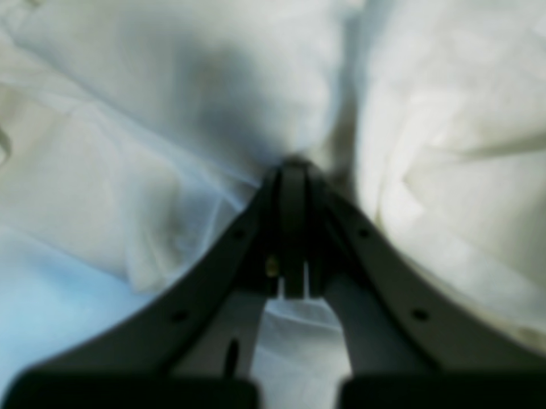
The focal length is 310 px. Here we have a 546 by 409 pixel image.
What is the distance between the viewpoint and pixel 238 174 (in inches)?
5.10

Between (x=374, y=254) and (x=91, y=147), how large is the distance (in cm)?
12.8

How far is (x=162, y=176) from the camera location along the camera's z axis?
13.9 centimetres

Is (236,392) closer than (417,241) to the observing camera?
Yes

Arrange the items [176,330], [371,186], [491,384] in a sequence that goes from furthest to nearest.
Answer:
[371,186] → [176,330] → [491,384]

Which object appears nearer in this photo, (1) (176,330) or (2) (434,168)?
(1) (176,330)

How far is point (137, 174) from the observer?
14.0 centimetres

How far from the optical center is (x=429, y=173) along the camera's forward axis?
121 millimetres

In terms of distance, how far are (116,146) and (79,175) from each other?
0.071ft

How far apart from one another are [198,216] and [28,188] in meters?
0.08

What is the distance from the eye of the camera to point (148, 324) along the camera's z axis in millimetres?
58

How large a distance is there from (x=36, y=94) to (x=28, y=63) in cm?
1.2

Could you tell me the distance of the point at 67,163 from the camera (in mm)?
144

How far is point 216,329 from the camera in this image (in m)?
0.06

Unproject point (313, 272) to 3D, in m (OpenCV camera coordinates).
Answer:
(0.013, 0.021, 0.095)

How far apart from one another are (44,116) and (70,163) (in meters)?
0.02

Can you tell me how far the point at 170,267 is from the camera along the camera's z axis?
0.467ft

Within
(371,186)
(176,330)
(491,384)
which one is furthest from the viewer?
(371,186)

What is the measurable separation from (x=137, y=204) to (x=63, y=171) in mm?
36

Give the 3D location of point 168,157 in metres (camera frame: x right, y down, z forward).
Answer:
(-0.044, -0.020, 0.137)

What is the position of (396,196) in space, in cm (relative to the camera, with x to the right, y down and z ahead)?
(5.0, -0.3, 12.1)

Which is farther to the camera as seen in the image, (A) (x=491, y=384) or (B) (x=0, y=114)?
(B) (x=0, y=114)

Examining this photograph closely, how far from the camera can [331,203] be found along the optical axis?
93 mm
